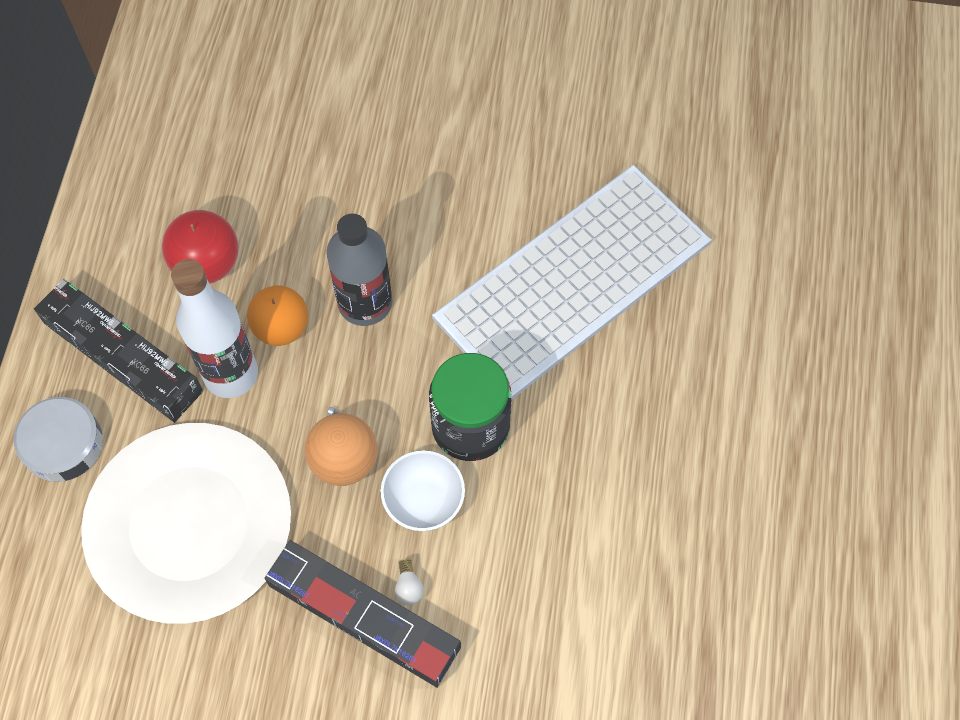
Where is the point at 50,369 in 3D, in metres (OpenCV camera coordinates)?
(-0.466, 0.010, 1.419)

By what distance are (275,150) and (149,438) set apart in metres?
0.38

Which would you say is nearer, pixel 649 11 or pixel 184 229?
pixel 184 229

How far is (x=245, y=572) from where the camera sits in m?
1.32

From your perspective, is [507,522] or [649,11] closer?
[507,522]

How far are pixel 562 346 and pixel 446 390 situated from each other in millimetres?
179

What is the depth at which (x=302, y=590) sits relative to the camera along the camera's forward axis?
1284 millimetres

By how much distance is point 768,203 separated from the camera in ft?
4.94

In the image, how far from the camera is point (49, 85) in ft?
6.28

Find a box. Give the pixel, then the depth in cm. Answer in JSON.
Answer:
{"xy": [119, 350], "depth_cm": 138.6}

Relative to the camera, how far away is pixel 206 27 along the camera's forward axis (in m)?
1.61

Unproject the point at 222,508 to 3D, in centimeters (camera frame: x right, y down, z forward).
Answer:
(-26.6, 15.4, 135.2)

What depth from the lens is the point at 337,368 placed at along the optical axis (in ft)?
4.66

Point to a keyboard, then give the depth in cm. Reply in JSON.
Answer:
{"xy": [573, 279], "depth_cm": 144.6}

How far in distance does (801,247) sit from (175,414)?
0.72 meters

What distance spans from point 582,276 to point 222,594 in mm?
514

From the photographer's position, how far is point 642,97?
1.56m

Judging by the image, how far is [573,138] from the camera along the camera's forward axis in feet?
5.06

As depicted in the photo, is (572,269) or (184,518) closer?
(184,518)
